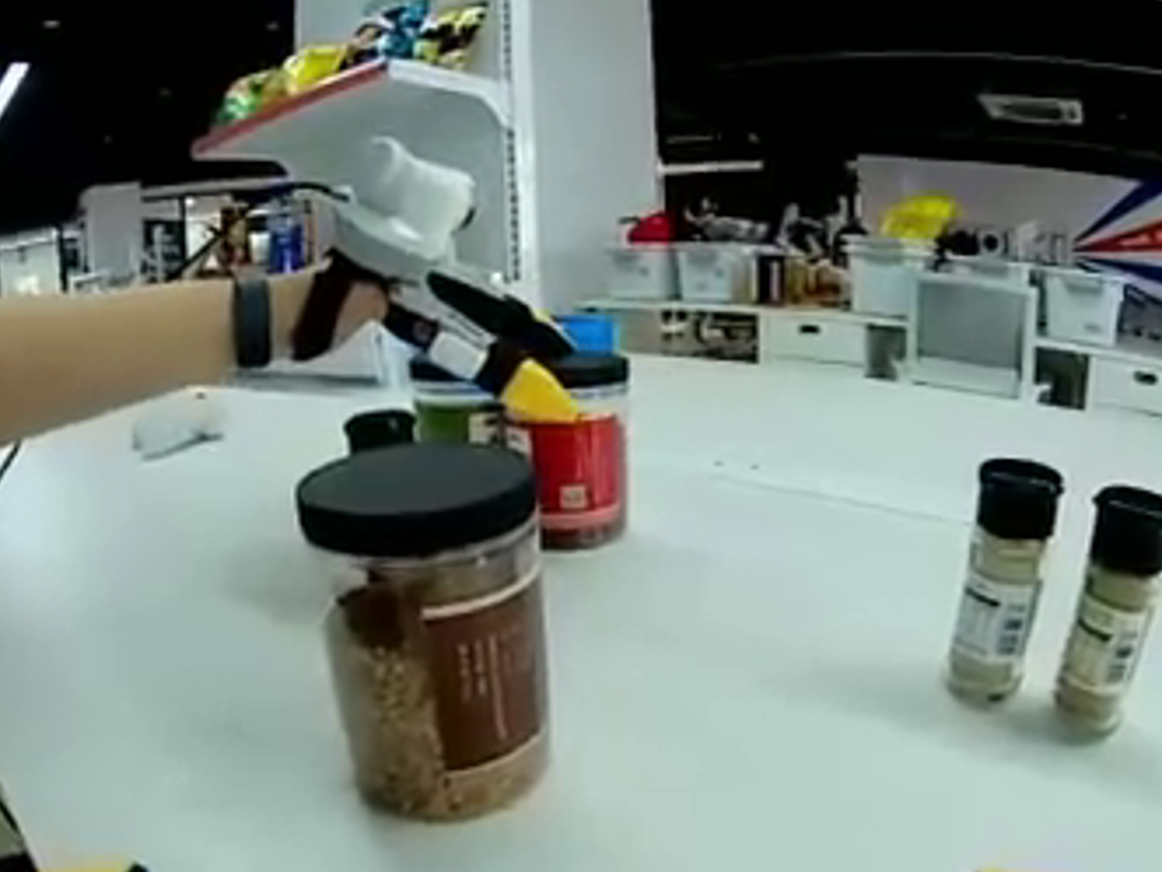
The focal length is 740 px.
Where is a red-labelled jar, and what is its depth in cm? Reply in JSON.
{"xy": [579, 457], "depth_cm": 47.4}
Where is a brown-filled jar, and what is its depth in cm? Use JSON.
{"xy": [425, 527], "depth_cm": 21.7}
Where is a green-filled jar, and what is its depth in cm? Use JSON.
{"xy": [456, 411], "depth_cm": 51.3}
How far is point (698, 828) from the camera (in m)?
0.248
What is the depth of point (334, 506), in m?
0.224
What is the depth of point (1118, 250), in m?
5.759
